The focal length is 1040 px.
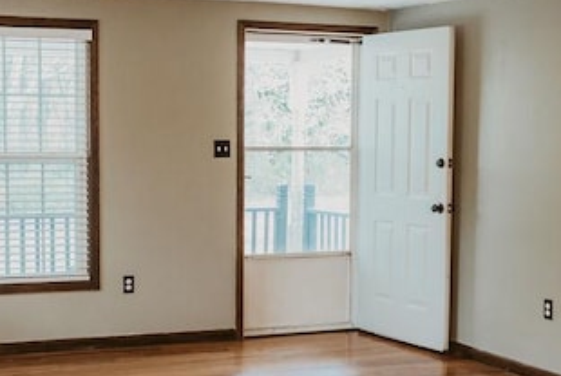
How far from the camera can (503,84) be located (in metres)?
6.13

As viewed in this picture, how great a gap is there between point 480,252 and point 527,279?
448mm

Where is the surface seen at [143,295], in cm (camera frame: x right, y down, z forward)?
(-87, 69, 659)

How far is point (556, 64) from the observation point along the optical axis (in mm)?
5745

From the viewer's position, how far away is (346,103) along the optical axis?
7.19 m

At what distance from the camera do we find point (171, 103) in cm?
660

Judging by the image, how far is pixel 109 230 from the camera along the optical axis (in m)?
6.48

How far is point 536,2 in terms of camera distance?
5874 millimetres

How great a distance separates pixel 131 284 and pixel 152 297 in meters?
0.17

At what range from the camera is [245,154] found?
689 cm

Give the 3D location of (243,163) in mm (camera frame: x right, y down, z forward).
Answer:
(-243, -158, 6809)

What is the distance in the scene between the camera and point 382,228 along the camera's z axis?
6.93m

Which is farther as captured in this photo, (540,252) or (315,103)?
(315,103)

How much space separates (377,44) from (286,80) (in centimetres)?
66

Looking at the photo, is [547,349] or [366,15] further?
[366,15]

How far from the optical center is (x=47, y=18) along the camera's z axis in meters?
6.26

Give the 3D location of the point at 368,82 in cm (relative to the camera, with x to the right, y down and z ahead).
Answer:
(58, -70, 698)

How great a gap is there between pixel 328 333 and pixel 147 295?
51.2 inches

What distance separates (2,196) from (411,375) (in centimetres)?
266

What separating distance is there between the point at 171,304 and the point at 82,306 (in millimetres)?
579
